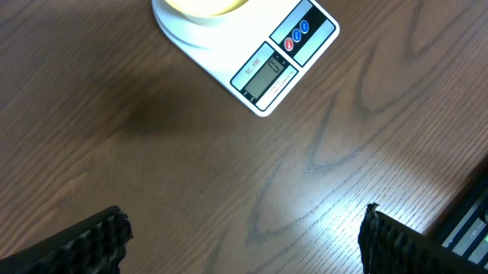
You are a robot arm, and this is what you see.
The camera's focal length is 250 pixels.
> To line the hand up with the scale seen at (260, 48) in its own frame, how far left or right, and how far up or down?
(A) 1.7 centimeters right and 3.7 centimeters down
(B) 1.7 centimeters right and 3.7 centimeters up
B
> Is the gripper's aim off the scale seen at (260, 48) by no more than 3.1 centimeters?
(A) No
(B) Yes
A
